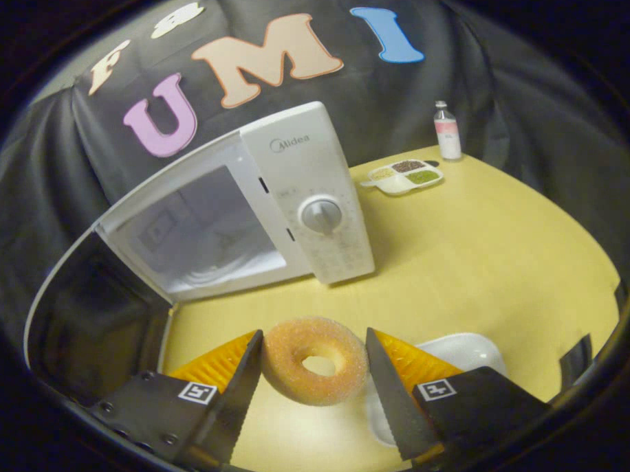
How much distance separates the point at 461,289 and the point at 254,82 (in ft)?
2.326

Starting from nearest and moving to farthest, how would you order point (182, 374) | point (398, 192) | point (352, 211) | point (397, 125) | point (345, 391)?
1. point (182, 374)
2. point (345, 391)
3. point (352, 211)
4. point (398, 192)
5. point (397, 125)

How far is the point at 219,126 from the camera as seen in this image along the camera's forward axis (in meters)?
0.539

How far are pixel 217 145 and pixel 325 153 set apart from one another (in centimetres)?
11.4

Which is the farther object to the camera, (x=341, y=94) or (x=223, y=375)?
(x=341, y=94)

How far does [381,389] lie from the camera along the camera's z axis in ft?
0.282

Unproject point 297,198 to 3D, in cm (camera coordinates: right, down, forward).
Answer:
(-1.8, -4.3, 22.0)

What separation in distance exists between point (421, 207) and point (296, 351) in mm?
386

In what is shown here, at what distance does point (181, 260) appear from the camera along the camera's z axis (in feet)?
1.131

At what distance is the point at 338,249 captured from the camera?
266 millimetres

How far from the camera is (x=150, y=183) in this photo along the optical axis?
21.4cm

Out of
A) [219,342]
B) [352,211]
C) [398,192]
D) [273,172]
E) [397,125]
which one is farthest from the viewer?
[397,125]

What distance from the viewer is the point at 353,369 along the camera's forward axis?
106 mm

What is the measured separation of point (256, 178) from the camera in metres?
0.231

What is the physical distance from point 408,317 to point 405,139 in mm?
621

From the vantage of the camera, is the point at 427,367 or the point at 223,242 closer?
the point at 427,367

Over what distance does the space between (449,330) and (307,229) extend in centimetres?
21.3

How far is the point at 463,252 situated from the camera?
0.276 m

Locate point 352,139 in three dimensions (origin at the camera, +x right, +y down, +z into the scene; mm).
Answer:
(113, -332, 601)

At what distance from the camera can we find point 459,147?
1.537ft

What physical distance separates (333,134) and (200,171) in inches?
6.01

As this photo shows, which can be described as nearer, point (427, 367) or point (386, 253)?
point (427, 367)

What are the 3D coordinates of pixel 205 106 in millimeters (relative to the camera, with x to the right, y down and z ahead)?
(-324, -442, 488)
